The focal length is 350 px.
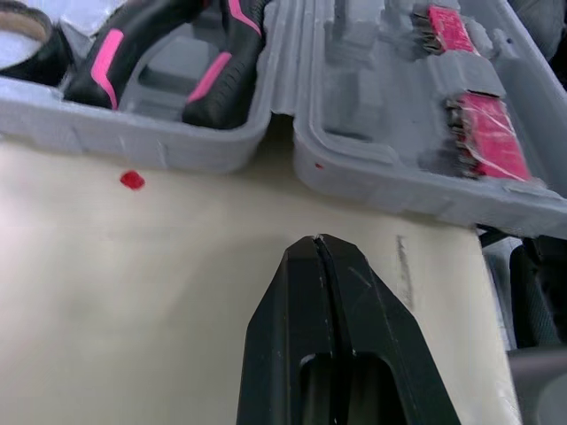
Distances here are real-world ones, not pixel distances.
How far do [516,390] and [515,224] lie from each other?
4.8cm

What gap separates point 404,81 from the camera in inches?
5.68

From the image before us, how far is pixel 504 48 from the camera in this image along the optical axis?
0.166 meters

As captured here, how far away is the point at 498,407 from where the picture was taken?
8.8 cm

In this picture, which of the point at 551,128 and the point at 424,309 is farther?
the point at 551,128

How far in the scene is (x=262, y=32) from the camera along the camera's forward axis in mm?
133

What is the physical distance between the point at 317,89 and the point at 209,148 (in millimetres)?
40

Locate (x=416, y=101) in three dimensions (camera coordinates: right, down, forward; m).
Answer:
(0.052, -0.045, 0.139)

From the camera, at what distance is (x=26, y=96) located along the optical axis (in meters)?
0.092

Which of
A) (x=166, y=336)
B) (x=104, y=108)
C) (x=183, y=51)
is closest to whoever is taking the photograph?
(x=166, y=336)

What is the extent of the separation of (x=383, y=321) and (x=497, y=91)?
0.388 ft

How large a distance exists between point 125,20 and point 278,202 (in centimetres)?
8.2

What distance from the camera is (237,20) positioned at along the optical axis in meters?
0.131

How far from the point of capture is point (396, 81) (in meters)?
0.143

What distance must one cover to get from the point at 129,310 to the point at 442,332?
81 mm

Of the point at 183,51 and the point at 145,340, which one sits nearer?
the point at 145,340

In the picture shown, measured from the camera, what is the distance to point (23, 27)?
0.106 metres

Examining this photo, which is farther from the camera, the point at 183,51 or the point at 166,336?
the point at 183,51

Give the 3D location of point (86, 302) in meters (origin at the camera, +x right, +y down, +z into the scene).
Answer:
(-0.049, 0.021, 0.086)

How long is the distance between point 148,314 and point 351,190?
65 millimetres

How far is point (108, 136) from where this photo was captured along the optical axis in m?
0.098

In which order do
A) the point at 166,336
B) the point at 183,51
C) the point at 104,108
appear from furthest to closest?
the point at 183,51, the point at 104,108, the point at 166,336

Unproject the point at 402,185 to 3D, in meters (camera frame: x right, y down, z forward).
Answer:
(0.034, -0.009, 0.103)
